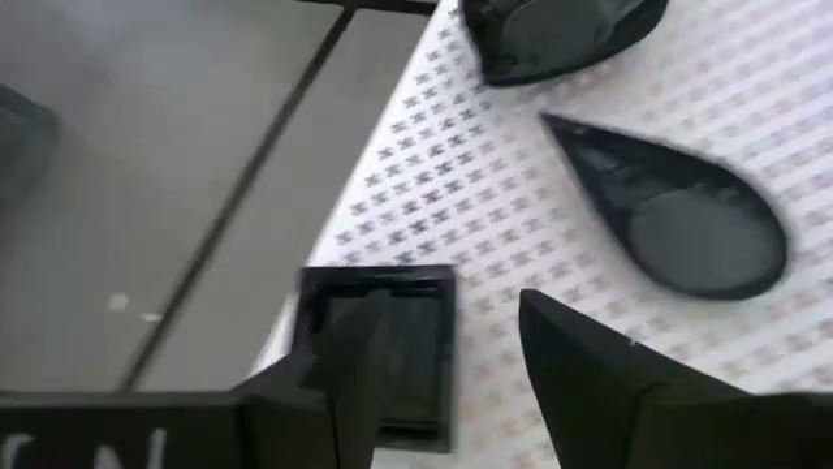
Which way should the end effector shift to line up with the dark teardrop plate located at (695,227), left or right?
Answer: Right
Say whether the black square plate located at (414,430) is left of the gripper. Yes or no?
Answer: Yes
Figure out if the end effector must move up or down in its own image frame to point at the black square plate located at (414,430).
Answer: Down
Camera distance of the dark teardrop plate located at (695,227) (cm)?
Answer: Approximately 14.9 cm
